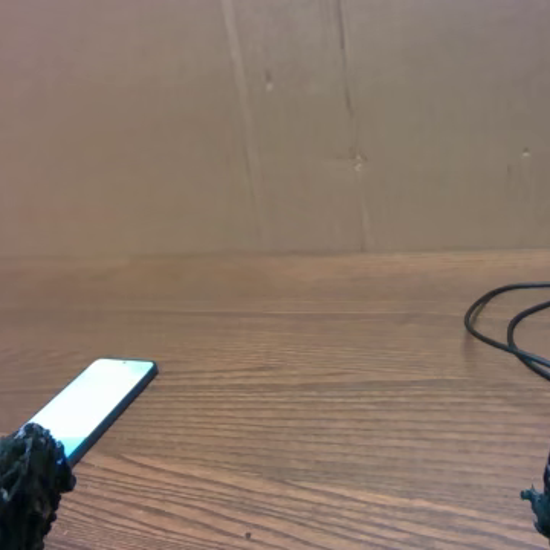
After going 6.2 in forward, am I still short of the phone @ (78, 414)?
yes
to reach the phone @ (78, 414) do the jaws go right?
no
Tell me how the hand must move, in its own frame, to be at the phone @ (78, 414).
7.7 in left, 8.3 in down, 10.1 in forward
